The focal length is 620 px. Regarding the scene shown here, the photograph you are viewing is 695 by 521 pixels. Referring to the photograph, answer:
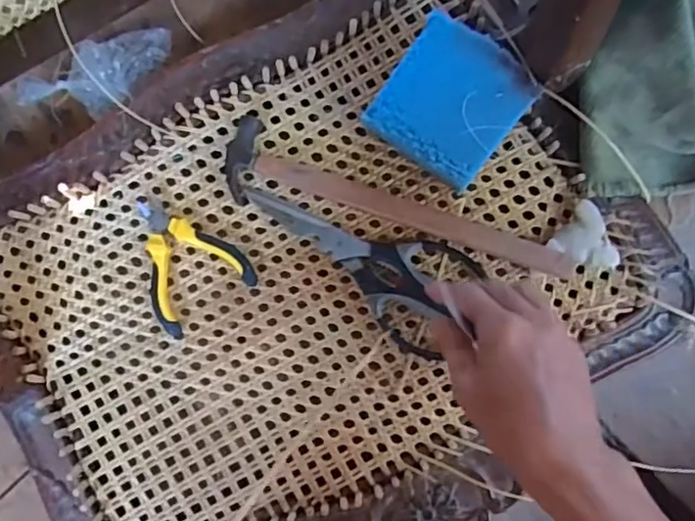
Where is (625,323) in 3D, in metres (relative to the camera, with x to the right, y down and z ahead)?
(0.213, 0.049, 0.478)

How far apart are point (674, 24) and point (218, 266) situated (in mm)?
360

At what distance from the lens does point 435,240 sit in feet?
1.572

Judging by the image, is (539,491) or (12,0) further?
(12,0)

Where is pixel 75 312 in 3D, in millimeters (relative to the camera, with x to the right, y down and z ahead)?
(-213, 41, 488)

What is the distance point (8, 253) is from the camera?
0.489 meters

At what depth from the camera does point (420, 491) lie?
482 millimetres

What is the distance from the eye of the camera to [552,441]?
336 millimetres

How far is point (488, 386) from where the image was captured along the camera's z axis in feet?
1.178

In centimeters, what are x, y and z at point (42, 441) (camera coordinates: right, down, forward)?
(-23.8, 14.1, 48.5)

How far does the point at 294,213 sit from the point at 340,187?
0.041 m

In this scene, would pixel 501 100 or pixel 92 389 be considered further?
pixel 92 389

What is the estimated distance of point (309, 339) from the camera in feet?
1.590

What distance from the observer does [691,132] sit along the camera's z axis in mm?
445

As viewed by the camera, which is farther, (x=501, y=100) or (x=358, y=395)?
(x=358, y=395)

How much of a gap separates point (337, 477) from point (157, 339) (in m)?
0.177

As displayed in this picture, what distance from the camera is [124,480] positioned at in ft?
1.599

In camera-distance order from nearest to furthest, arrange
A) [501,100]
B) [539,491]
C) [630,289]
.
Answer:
[539,491] → [501,100] → [630,289]

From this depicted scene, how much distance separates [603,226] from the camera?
462 millimetres

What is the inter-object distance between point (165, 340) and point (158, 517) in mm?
139

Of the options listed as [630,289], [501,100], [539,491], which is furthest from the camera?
[630,289]

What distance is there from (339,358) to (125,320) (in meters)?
0.170

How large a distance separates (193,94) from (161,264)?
0.134 m
